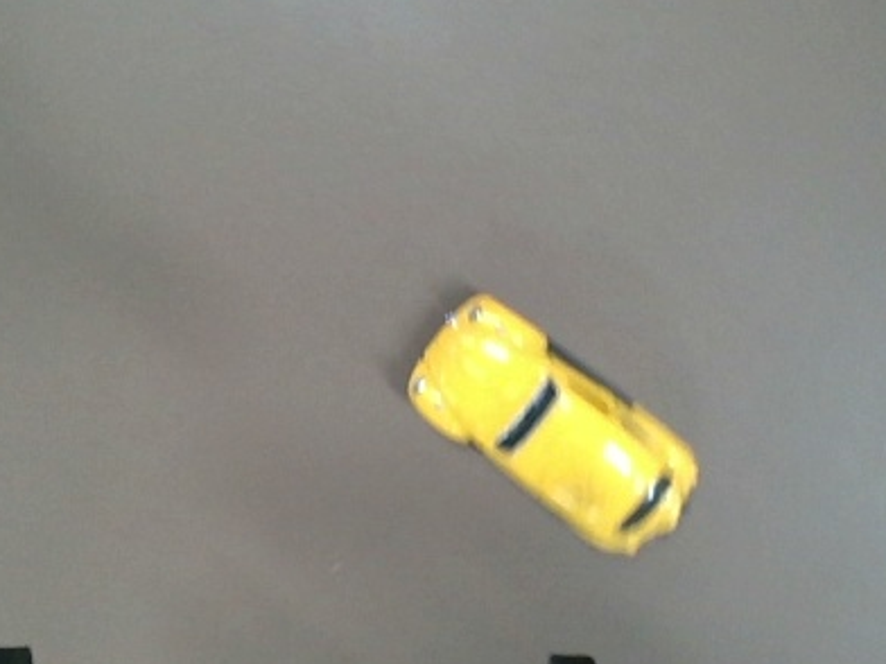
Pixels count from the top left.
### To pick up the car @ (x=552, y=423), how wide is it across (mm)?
42 millimeters.

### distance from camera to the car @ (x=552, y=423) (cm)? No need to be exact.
28 centimeters.

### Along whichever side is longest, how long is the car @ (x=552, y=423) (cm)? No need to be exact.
10 centimeters.

